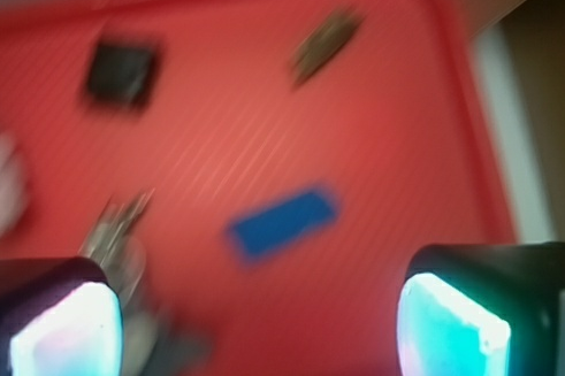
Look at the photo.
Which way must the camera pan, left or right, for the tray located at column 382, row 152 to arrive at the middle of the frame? Right.
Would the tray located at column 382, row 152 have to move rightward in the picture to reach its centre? No.
